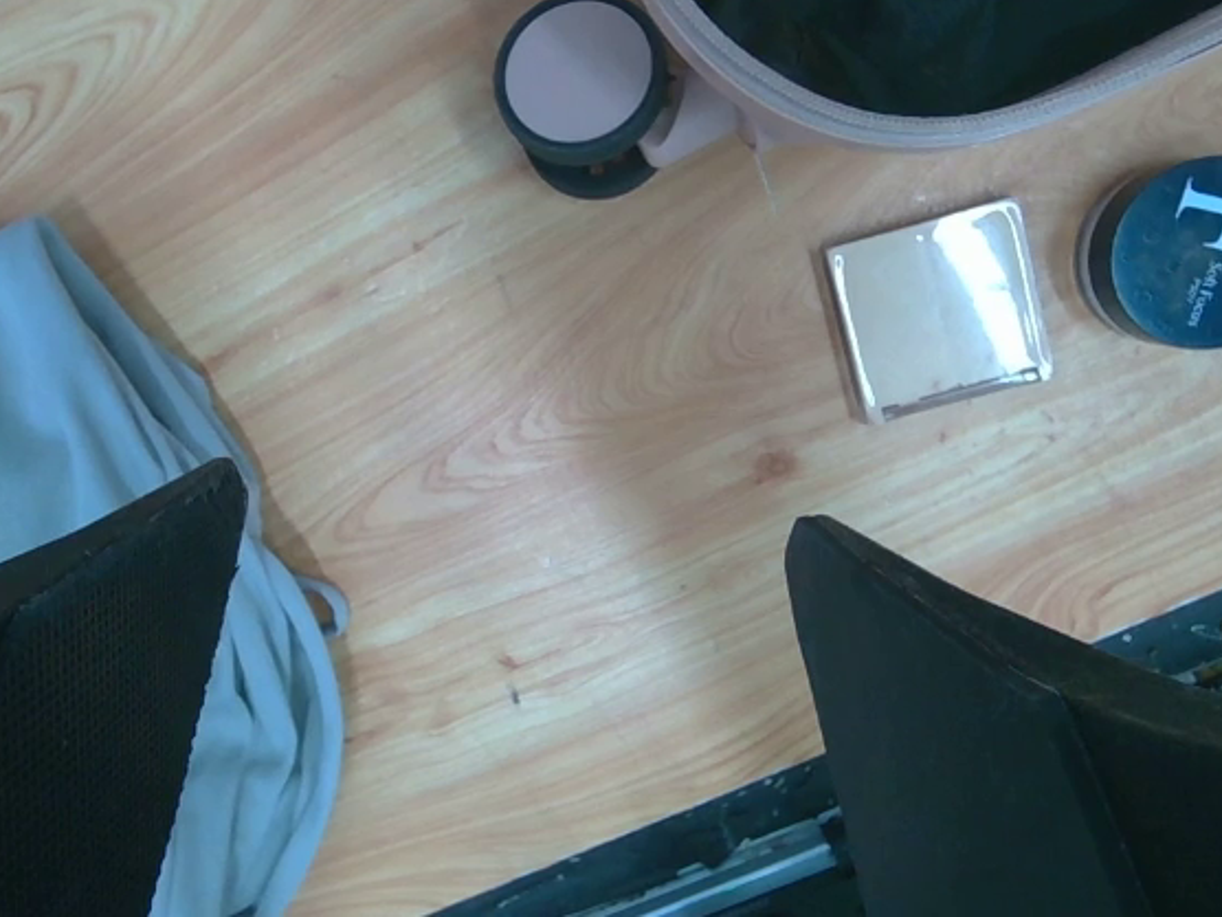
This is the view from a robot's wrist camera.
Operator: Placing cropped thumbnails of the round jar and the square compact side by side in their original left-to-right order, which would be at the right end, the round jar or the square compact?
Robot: the round jar
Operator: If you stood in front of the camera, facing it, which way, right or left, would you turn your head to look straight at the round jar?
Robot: left
